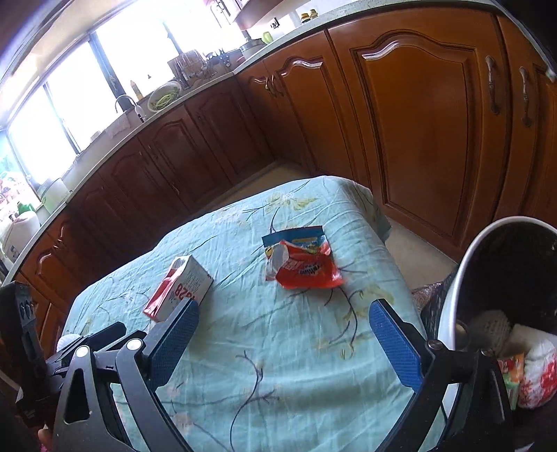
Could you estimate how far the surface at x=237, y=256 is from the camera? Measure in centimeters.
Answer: approximately 25.9 centimeters
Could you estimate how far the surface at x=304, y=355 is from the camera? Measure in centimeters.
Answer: approximately 14.8 centimeters
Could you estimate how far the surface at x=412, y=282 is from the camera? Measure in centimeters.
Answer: approximately 58.3 centimeters
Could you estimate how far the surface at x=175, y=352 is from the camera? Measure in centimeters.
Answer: approximately 8.0 centimeters
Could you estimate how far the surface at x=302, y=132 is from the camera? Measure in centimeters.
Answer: approximately 90.4 centimeters
